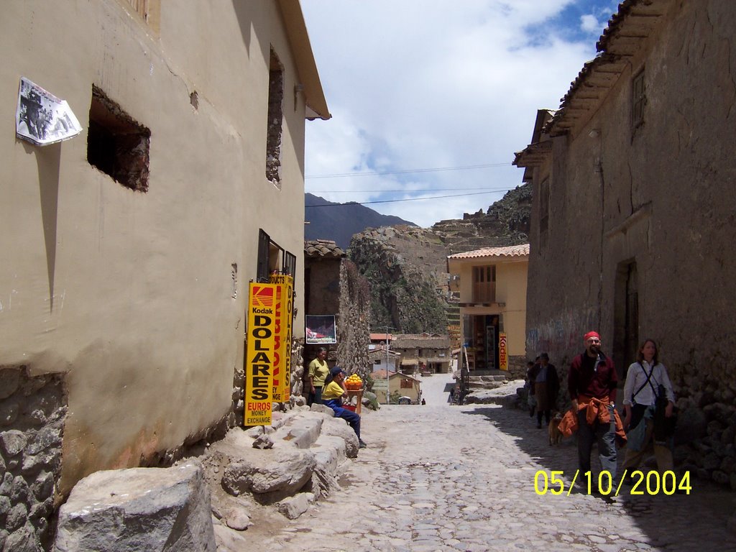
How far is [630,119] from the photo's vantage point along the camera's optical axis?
1024 cm

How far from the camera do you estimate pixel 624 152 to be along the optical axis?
10.4 m

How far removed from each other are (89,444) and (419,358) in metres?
51.3

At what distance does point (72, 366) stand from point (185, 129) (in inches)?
98.2

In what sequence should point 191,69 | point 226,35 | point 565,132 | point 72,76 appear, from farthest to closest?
point 565,132, point 226,35, point 191,69, point 72,76

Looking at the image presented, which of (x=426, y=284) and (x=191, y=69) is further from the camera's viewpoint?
(x=426, y=284)

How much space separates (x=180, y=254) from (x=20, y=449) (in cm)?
238

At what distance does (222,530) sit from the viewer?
4988 millimetres

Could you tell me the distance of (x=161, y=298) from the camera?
512cm

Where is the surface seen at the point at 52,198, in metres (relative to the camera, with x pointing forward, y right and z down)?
(3.67, -1.71, -0.42)

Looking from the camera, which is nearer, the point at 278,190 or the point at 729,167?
the point at 729,167

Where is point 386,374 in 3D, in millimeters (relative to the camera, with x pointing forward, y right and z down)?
(39500, 1070, 5770)

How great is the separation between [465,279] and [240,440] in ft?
86.0

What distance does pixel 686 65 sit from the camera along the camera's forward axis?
26.5 feet

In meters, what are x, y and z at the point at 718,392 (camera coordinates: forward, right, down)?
(6.92, 3.59, 1.20)

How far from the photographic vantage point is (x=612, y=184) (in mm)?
11031

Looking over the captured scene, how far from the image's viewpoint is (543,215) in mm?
16109

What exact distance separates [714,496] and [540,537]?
6.94 feet

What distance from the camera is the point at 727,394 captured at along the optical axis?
22.1 feet

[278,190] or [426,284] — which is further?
[426,284]

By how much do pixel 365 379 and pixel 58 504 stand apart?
53.6ft

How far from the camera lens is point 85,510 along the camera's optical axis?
3.62 metres

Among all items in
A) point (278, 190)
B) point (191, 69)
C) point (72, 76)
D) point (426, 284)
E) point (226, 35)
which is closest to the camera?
point (72, 76)
